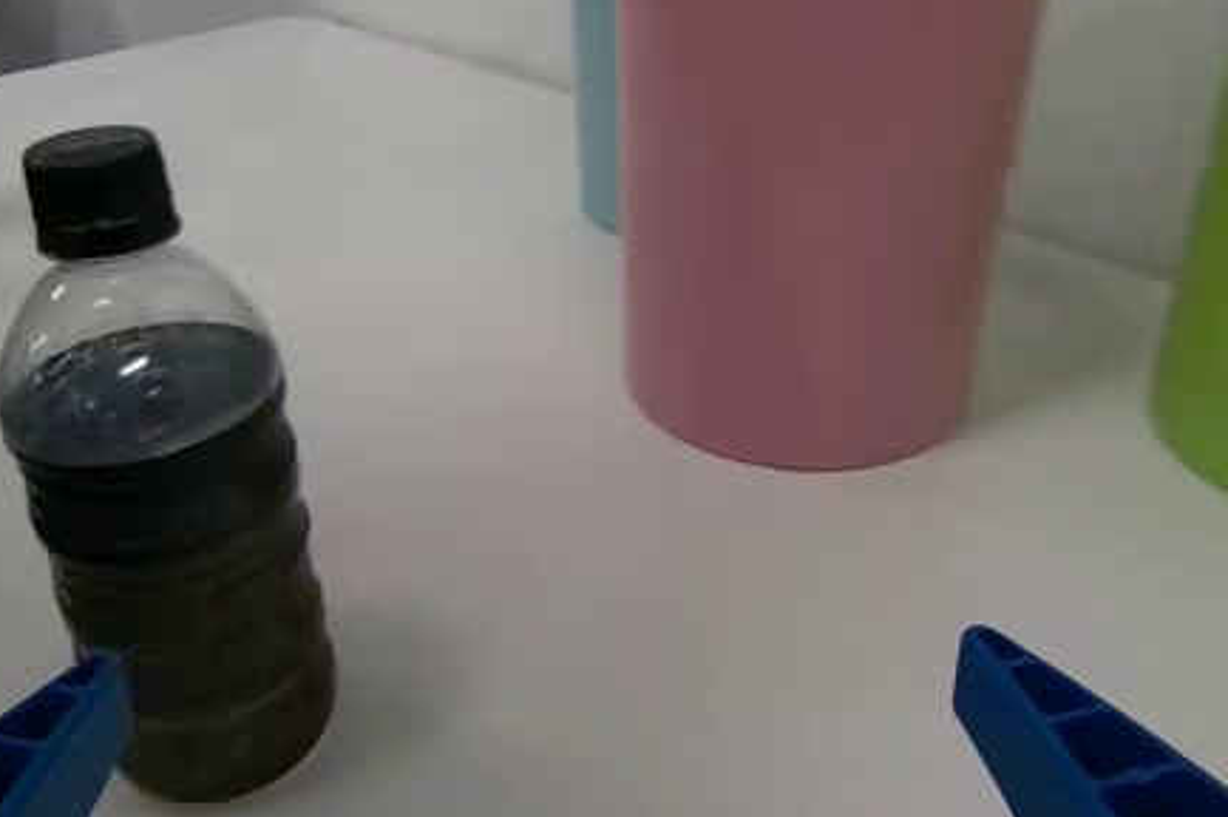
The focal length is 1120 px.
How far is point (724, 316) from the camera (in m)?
0.417
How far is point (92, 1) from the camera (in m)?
1.627
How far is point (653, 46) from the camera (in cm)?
39.2
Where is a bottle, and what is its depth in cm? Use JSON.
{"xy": [168, 520], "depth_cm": 25.9}
